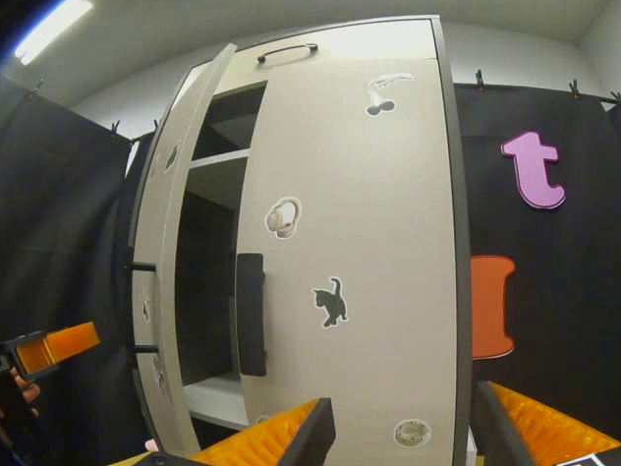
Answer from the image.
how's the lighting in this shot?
it's lit well enough to see things clearly, with a bright ceiling light at the top left.
What's the depth to point (528, 177) (m)? Tell me briefly.
About 0.701 m from the camera.
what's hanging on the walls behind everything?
black curtains held by clips
Find the distance between the pale cabinet near (355, 274) and the camera. Measure in m. Tell me briefly.
0.328 m, roughly.
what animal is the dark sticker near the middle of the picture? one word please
cat
What distance is there between the pale cabinet near (355, 274) and point (220, 341) (m)? Answer in a sentence.
I get 0.524 m.
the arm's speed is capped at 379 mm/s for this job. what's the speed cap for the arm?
the arm's speed is capped at 379 mm/s.
